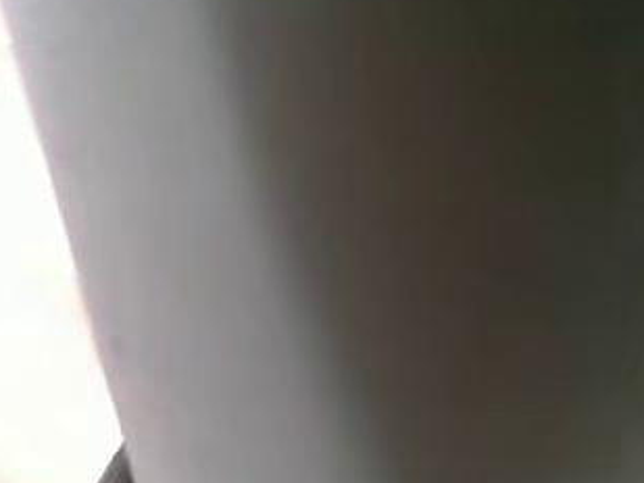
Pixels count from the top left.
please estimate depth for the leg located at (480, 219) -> 0.045 metres.
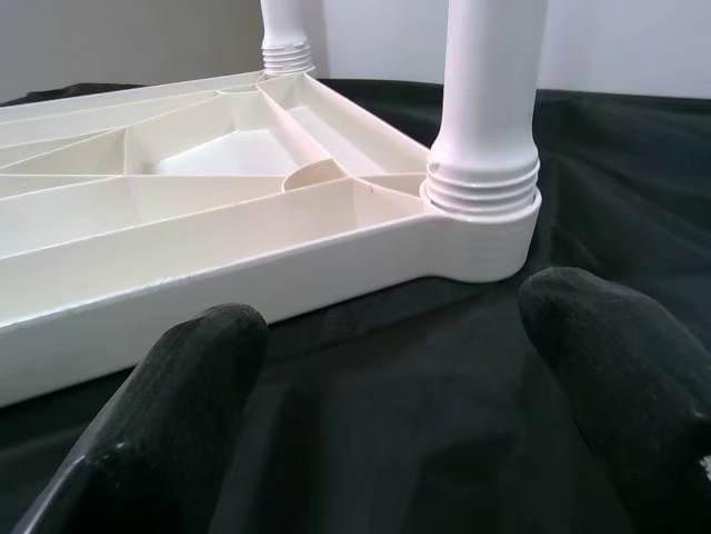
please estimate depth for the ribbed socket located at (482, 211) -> 0.169 metres.
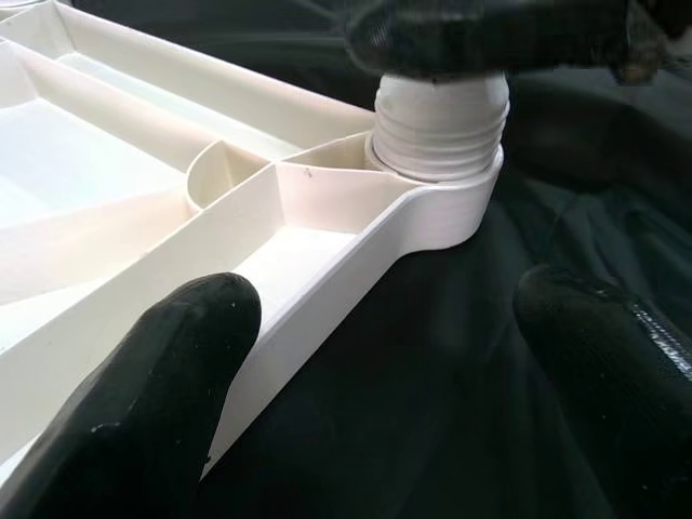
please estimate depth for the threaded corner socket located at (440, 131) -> 0.152 metres.
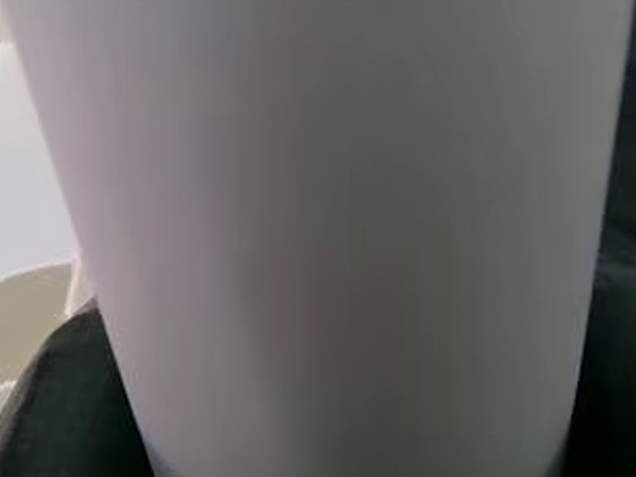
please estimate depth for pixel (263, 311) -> 0.051 metres.
